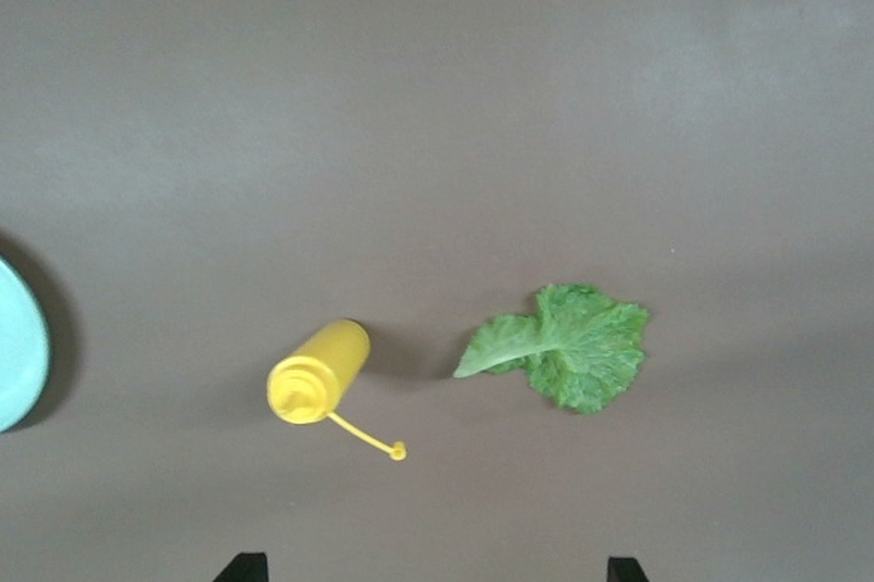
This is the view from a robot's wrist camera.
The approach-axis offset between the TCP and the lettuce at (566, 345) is 34.6 cm.
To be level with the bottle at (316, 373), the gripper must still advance 22.2 cm.
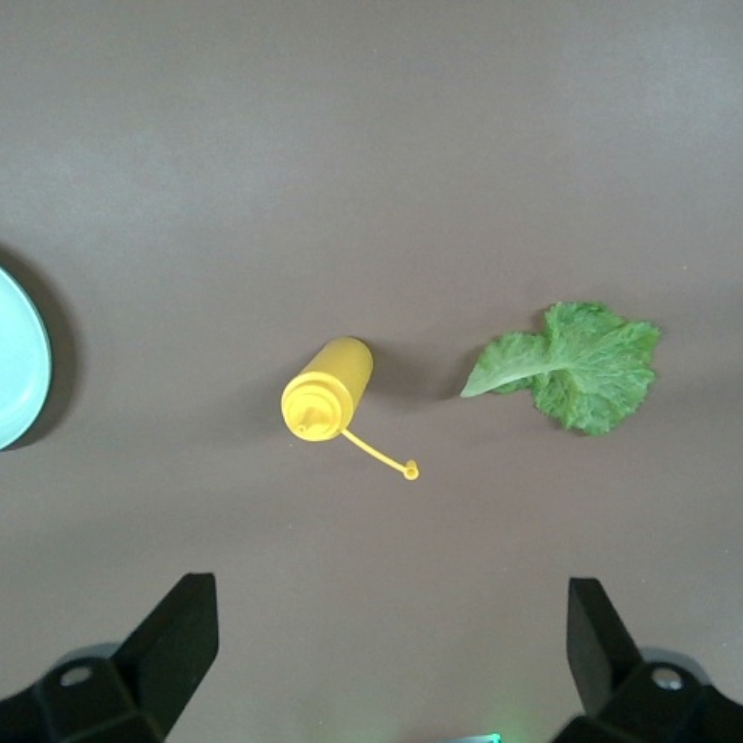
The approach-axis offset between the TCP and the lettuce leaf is 34.9 cm.
